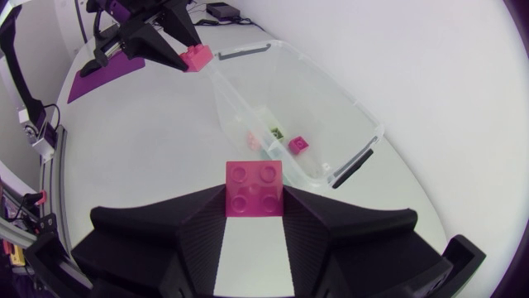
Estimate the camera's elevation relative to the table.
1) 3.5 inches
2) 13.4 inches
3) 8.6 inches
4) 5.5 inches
2
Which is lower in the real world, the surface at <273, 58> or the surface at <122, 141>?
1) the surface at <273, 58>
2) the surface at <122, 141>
2
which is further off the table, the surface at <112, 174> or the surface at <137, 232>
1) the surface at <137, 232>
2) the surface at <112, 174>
1
